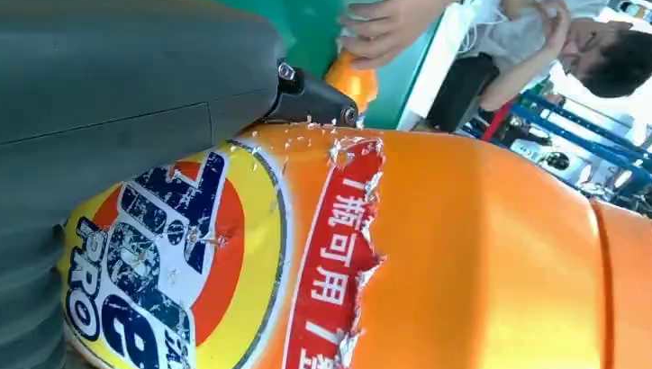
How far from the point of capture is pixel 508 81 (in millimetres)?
1200

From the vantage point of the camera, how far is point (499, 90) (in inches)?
47.54

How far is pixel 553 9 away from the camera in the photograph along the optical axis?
43.84 inches

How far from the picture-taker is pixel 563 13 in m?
1.108

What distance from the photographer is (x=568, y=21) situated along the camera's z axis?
1.116m
